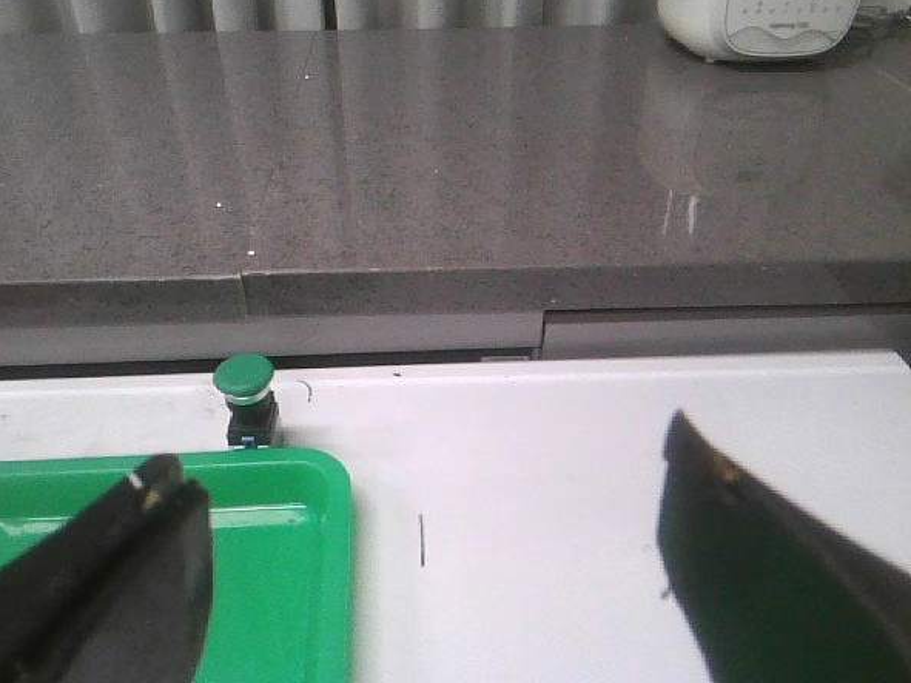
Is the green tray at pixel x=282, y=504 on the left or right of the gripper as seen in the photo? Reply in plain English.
The lateral correction needed for the green tray is to the left.
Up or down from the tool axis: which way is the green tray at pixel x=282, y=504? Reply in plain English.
For pointing at the green tray at pixel x=282, y=504, the required vertical shift in the tool frame is down.
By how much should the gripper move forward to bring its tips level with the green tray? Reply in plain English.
Along the gripper's pointing direction, the green tray lies ahead of the fingertips by 12 inches.
